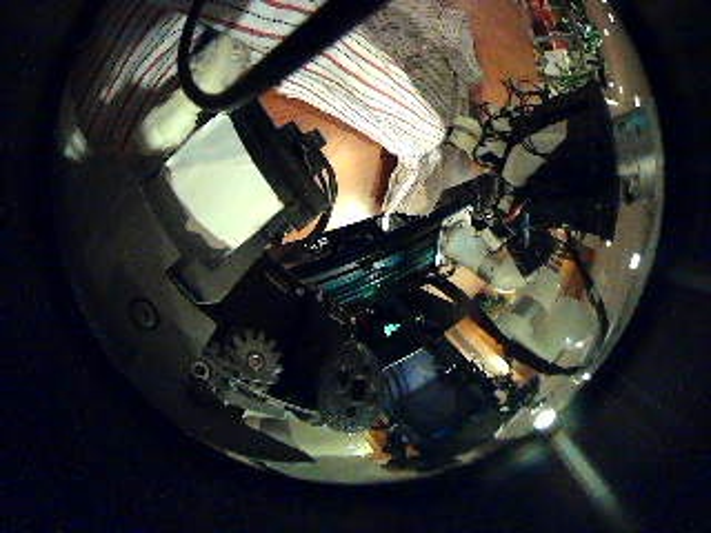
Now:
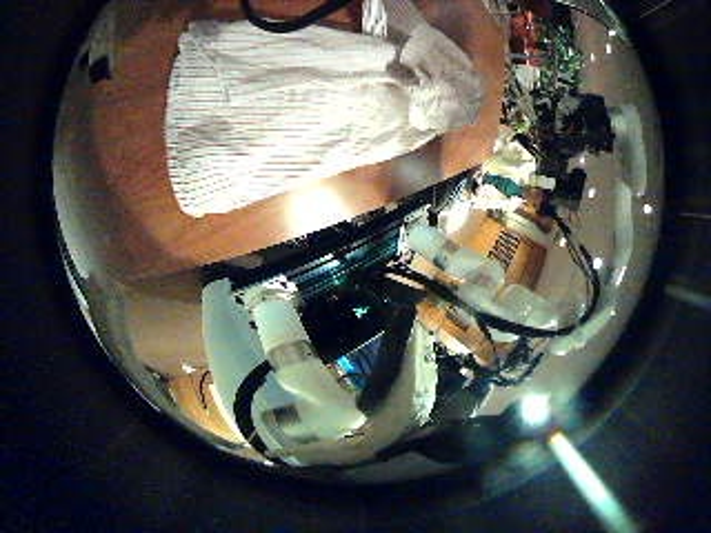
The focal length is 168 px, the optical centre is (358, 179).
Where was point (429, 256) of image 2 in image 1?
[474, 266]
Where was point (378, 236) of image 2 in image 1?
[411, 244]
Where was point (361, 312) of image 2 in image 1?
[390, 329]
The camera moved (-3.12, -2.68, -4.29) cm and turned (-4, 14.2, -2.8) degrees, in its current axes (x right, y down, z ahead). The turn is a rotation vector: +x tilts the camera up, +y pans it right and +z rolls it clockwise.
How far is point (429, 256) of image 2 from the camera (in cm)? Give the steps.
Match in image 1: (474, 266)
Lens distortion: too large to triangulate
Estimated depth ≈ 43.2 cm
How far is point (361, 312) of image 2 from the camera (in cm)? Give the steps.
Match in image 1: (390, 329)
Lens distortion: too large to triangulate
Estimated depth ≈ 41.2 cm
